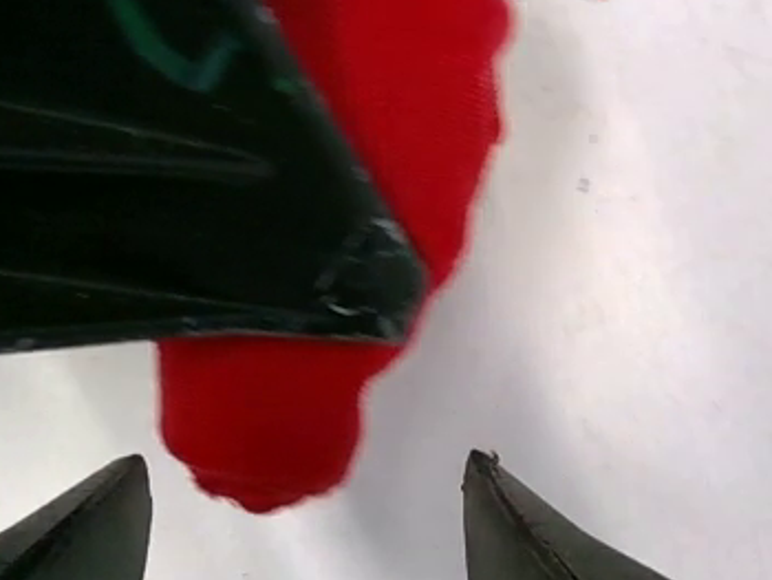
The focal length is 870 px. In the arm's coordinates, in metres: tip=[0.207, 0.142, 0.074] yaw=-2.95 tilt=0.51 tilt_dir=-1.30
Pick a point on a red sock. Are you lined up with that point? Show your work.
Red sock: pixel (395, 29)
Spot straight below the gripper: (302, 476)
Error right in the picture ≈ 0.014 m
Error up in the picture ≈ 0.072 m
Picture right, in the arm's axes = (cos(yaw), sin(yaw)) = (cos(-2.95), sin(-2.95)) = (-0.982, -0.190)
Picture up, in the arm's axes = (-sin(yaw), cos(yaw)) = (0.190, -0.982)
Move = error right × picture right + error up × picture up = 0.014 × (-0.982, -0.190) + 0.072 × (0.190, -0.982) = (0.000, -0.073) m
New position = tip + move = (0.207, 0.142) + (0.000, -0.073) = (0.207, 0.069) m
Length of the move = √(0.000² + (-0.073)²) = 0.073 m
Lined up (within 0.02 m)? 0.073 ≥ 0.02, so no
